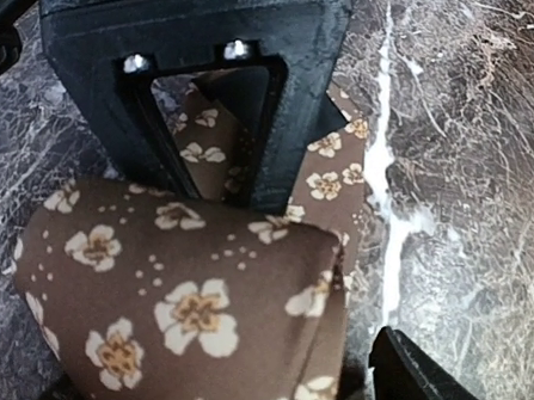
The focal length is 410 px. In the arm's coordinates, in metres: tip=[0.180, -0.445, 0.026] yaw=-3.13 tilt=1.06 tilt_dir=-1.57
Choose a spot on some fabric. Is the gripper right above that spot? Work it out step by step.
Fabric: at (182, 311)
Where the gripper would land: (251, 357)
Gap right in the picture: about -0.011 m
Gap up in the picture: about 0.002 m
Picture right, in the arm's axes = (cos(yaw), sin(yaw)) = (cos(-3.13), sin(-3.13)) = (-1.000, -0.012)
Picture up, in the arm's axes = (-sin(yaw), cos(yaw)) = (0.012, -1.000)
Move = gap right * picture right + gap up * picture up = -0.011 * (-1.000, -0.012) + 0.002 * (0.012, -1.000) = (0.011, -0.002) m
Goal = tip + move = (0.180, -0.445) + (0.011, -0.002) = (0.191, -0.447) m
Length of the move = sqrt(0.011^2 + (-0.002)^2) = 0.011 m
Lined up (within 0.02 m)? 0.011 < 0.02, so yes
